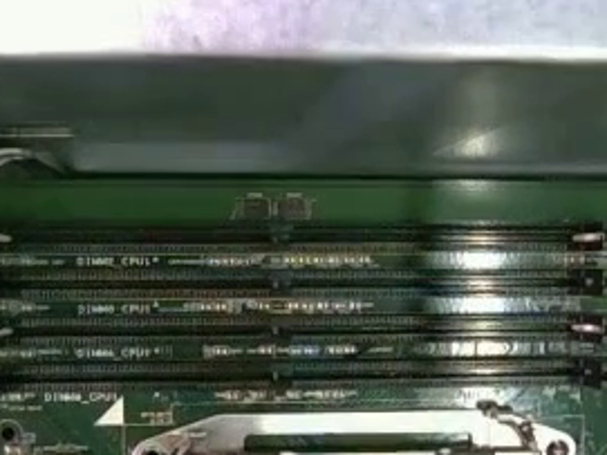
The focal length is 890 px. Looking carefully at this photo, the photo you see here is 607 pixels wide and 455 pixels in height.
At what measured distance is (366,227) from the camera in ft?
0.674

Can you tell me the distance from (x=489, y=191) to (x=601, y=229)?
2.7 centimetres

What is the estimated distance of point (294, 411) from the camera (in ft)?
0.659

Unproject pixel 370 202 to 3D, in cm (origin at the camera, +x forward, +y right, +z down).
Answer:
(20.6, 1.5, -0.5)

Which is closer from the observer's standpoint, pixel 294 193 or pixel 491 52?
pixel 491 52

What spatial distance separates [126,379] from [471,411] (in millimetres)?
80

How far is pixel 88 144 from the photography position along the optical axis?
0.557ft

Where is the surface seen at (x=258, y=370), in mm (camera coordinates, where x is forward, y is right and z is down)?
(200, -10, 33)

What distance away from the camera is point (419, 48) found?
0.054 metres

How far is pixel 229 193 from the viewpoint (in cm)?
20.1

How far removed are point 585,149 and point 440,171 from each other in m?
0.035

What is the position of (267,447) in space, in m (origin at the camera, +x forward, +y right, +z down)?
(0.199, -0.008, 0.050)

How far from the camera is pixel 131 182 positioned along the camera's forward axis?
0.198 m

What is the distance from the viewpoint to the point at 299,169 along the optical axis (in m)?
0.195

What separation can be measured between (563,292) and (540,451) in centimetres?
3.7

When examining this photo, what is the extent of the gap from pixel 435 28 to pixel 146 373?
15.5cm

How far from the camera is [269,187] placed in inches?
7.98

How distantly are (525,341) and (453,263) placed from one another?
0.025 metres

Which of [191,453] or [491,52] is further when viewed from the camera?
[191,453]

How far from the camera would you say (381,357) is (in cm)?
20.5
